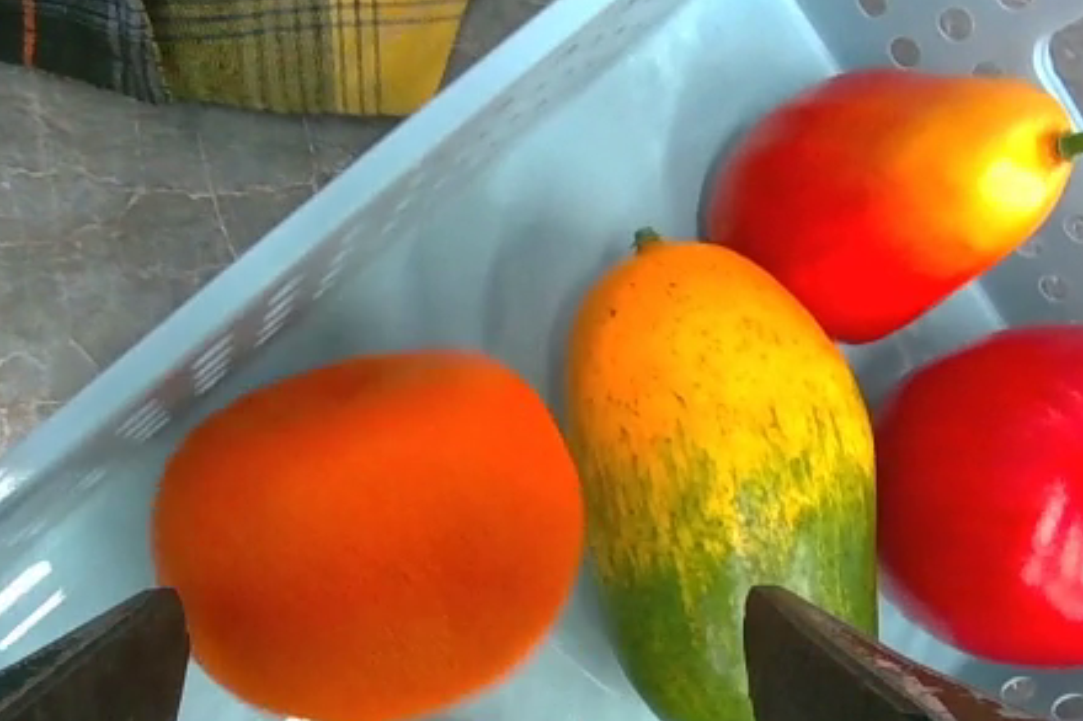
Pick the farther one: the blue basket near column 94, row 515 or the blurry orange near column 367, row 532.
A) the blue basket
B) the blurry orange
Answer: A)
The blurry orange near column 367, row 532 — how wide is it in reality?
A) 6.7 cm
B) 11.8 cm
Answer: A)
